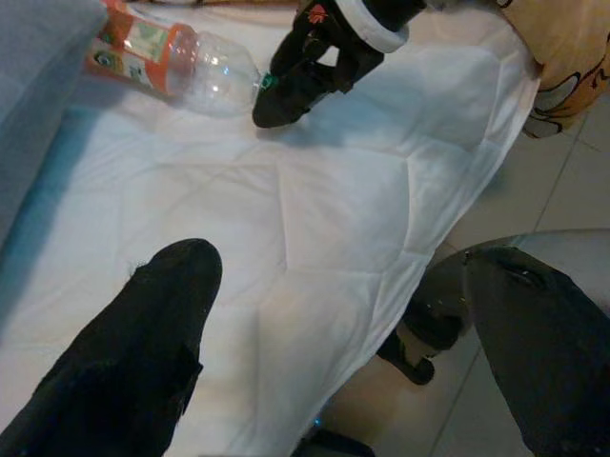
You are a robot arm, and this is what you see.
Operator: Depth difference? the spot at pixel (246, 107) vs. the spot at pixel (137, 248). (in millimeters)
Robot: 53
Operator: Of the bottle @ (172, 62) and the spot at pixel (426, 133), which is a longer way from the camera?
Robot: spot at pixel (426, 133)
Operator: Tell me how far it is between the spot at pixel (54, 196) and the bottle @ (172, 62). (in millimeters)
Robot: 122
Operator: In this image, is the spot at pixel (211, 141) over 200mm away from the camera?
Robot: yes
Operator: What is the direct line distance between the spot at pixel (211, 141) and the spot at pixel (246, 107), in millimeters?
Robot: 41
